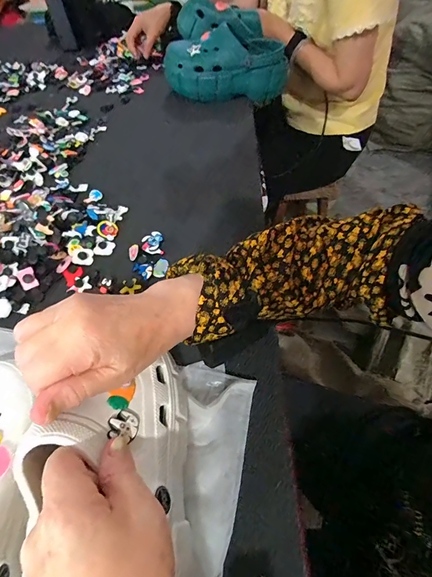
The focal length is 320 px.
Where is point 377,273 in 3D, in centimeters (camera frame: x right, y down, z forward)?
(13.9, -1.3, 28.1)

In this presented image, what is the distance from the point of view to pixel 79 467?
186mm

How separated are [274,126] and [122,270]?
708 millimetres

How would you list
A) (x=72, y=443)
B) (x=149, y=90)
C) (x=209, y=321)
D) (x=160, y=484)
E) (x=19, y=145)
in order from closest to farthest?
(x=72, y=443) < (x=160, y=484) < (x=209, y=321) < (x=19, y=145) < (x=149, y=90)

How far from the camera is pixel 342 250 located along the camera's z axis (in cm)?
29.6

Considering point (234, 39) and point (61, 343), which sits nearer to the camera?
point (61, 343)

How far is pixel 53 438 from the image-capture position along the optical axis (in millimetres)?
197

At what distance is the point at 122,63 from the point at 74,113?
0.277 meters

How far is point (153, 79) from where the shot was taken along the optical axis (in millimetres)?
802

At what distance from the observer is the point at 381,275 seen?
0.278m

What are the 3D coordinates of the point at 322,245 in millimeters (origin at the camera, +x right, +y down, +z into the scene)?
(97, -39, 296)

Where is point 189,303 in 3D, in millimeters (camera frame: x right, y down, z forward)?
(-23, 12, 272)

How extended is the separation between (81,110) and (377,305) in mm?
739

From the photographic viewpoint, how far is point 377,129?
1.930 m

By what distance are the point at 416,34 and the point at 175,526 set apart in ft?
7.473

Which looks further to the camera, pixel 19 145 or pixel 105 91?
pixel 105 91

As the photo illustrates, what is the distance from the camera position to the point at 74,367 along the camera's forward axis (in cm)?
21.0

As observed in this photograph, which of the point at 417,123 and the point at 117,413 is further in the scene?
the point at 417,123

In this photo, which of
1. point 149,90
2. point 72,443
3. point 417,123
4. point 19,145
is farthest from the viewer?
point 417,123

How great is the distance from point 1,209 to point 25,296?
182 millimetres

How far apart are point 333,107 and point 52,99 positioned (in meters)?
0.690

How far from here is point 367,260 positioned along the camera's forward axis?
0.288m

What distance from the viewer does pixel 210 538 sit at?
0.804ft
